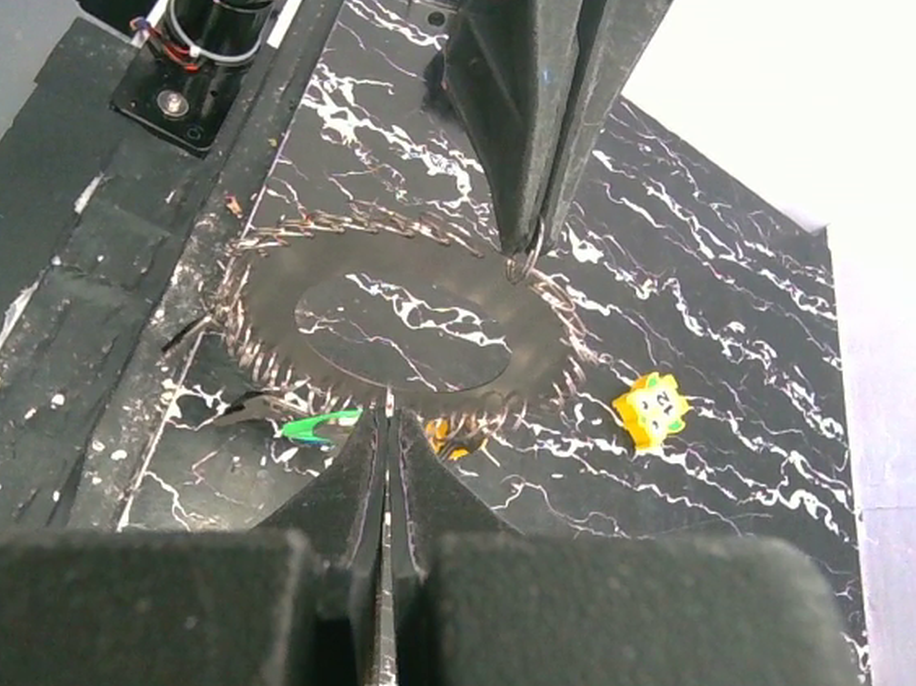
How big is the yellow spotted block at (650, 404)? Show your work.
Real size: about 5.3 cm
Opposite edges: (637, 381), (668, 435)
Size in the image = sqrt((668 - 637)^2 + (435 - 381)^2) = 62 px
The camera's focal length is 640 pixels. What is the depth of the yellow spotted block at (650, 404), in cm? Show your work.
Depth = focal length * real size / size in the image = 640 * 5.3 / 62 = 54.7 cm
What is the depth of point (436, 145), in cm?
55.0
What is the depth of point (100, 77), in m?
0.419
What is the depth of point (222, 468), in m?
0.380
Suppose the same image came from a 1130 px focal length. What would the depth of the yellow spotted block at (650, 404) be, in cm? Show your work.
Depth = focal length * real size / size in the image = 1130 * 5.3 / 62 = 96.6 cm
